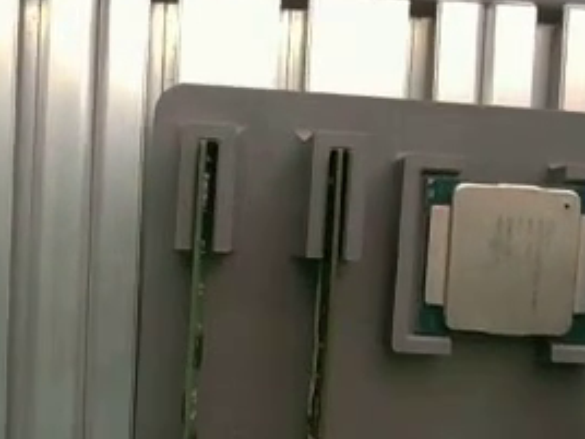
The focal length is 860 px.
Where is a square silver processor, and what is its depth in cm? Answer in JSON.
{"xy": [514, 239], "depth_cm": 24.8}
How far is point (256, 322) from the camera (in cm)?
26.0
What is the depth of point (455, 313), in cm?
24.9
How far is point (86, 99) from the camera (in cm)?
26.2
